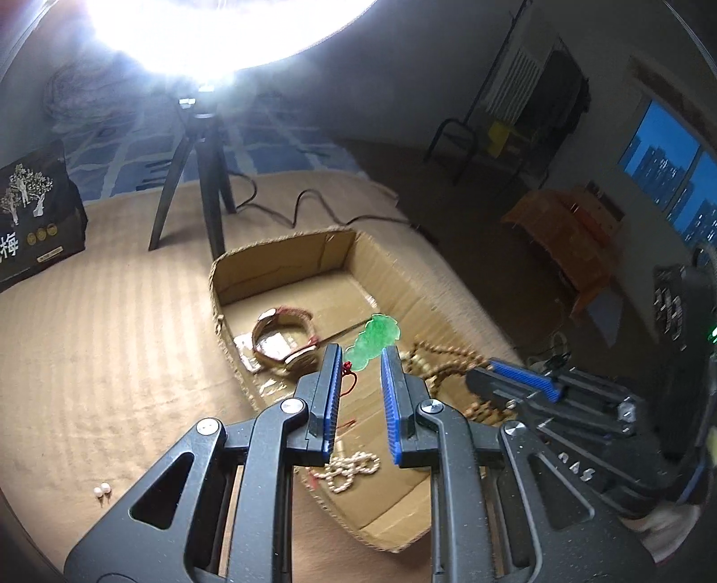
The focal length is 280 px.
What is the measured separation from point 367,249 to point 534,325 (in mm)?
984

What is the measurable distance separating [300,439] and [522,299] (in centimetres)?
121.9

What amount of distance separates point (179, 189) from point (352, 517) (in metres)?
0.47

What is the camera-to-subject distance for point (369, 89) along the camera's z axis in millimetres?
1391

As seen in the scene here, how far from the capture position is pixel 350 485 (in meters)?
0.17

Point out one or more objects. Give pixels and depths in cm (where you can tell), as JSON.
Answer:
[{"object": "pale bead chain", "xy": [351, 467]}, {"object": "black printed bag", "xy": [34, 220]}, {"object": "tan bed cover", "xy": [112, 341]}, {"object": "green jade pendant", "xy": [375, 337], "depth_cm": 12.3}, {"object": "open cardboard box", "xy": [287, 263], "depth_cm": 27.5}]

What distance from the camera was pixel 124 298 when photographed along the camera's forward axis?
0.21 m

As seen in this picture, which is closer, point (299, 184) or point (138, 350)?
point (138, 350)

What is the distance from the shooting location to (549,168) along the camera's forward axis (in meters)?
2.18

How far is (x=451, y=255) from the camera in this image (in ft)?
3.53

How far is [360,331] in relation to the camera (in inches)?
11.12

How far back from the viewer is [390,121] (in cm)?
163.9

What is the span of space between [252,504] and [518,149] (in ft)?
7.76

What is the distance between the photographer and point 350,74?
4.152ft

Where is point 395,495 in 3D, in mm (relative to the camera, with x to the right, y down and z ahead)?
(30, 175, 177)

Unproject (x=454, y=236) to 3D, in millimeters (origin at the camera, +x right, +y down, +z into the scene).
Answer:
(428, -213, 1188)

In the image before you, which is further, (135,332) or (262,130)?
(262,130)

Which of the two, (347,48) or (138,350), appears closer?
(138,350)
